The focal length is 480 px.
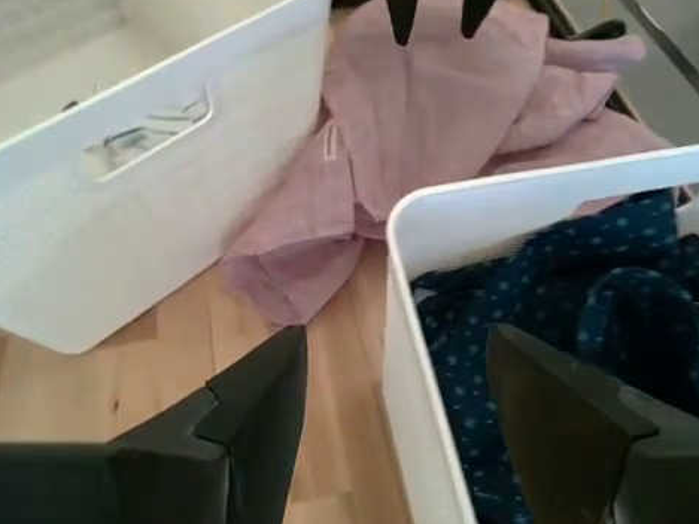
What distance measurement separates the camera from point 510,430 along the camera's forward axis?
0.09 metres

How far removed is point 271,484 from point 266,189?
1.064 feet

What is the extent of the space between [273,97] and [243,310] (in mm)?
189

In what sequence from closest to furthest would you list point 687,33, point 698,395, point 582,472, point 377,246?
point 582,472
point 698,395
point 377,246
point 687,33

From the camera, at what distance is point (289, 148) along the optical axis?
0.37m

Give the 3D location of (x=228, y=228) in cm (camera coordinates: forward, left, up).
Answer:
(39.0, 9.8, 2.7)

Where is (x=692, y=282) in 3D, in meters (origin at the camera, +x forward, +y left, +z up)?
(0.290, -0.208, -0.012)

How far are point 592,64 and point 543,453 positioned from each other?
1.790 feet

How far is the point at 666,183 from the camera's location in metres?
0.25

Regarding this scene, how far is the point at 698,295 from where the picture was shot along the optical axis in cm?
29.6

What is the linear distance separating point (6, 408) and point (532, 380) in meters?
0.42

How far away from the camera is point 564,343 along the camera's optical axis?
10.53 inches

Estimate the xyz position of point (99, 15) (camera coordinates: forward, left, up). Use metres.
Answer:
(0.532, 0.279, 0.275)

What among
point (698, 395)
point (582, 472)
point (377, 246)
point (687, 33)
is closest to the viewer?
point (582, 472)

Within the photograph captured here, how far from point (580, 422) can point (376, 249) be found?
38.4 centimetres

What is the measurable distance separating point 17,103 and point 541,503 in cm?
60.0

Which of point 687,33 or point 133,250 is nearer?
point 133,250

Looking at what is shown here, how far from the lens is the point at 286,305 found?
0.41 metres

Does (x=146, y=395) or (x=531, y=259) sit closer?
(x=531, y=259)

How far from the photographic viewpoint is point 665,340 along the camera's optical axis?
0.840ft

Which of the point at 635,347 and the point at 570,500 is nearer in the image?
the point at 570,500

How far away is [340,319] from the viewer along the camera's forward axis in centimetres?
41.7

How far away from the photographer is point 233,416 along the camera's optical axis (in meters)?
0.07
